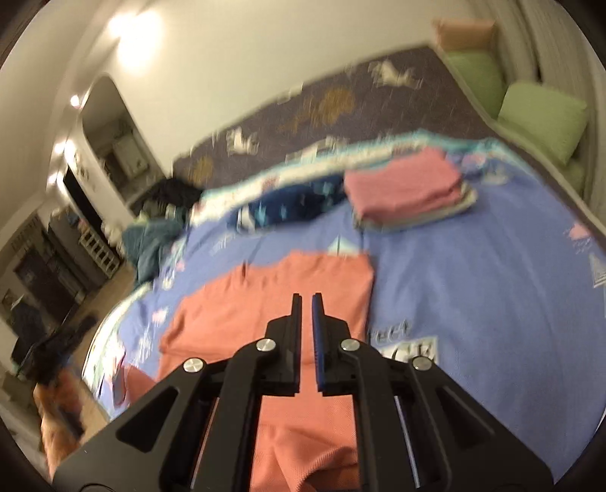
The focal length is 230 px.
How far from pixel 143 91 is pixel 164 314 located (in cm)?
190.6

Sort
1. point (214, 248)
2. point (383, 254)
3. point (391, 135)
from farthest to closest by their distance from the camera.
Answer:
point (391, 135)
point (214, 248)
point (383, 254)

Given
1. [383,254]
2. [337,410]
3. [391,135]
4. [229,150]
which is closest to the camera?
[337,410]

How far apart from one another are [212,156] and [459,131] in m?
1.427

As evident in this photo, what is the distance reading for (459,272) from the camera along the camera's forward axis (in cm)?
25.2

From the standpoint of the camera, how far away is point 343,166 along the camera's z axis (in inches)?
33.74

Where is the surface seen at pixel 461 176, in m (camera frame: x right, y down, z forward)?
(0.255, -0.102, 0.304)

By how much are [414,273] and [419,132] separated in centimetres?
80.5

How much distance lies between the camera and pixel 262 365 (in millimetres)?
73

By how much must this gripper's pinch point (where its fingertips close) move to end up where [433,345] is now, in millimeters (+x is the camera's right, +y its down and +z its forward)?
(136, 75, 70)

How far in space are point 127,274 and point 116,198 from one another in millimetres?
1288

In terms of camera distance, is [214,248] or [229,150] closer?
[214,248]

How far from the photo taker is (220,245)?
0.680 meters

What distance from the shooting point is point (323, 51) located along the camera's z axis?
101.3 centimetres

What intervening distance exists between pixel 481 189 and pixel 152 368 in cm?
76.8

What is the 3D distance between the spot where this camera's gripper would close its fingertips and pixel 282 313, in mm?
218

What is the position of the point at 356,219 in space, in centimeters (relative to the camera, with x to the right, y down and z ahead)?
(9.3, -3.5, 40.0)

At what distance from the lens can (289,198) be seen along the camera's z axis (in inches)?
19.62

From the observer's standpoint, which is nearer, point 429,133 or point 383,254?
point 383,254

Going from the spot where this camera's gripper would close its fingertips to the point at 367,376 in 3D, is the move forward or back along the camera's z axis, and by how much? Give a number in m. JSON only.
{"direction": "back", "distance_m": 0.066}

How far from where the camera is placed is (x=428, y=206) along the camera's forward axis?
332mm

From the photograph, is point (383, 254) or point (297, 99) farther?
point (297, 99)

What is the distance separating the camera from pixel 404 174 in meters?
0.379

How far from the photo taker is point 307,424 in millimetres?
185

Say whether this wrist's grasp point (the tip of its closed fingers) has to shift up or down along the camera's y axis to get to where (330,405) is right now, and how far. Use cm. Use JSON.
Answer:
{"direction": "down", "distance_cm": 13.6}

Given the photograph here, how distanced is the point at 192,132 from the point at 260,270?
63.25 inches

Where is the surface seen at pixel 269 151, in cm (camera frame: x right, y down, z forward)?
(-19.0, -48.8, 121.2)
